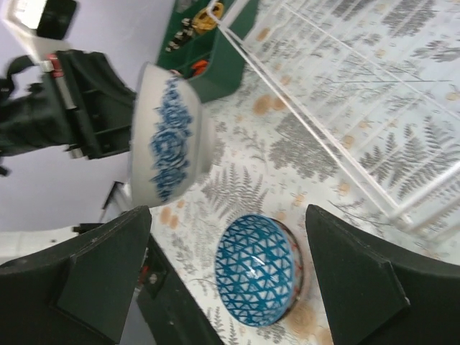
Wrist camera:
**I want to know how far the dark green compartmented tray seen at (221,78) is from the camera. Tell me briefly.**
It's 50.7 cm away.

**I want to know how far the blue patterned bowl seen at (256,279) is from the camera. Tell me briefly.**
It's 33.3 cm away.

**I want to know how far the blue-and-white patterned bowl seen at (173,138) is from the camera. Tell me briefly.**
It's 18.3 cm away.

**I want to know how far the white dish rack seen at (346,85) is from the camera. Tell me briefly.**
It's 37.3 cm away.

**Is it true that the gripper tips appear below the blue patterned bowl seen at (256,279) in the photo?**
No.

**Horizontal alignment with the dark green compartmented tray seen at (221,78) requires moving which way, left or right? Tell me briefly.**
Left, as far as I can tell.

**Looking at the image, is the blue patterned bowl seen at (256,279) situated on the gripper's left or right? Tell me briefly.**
Right.

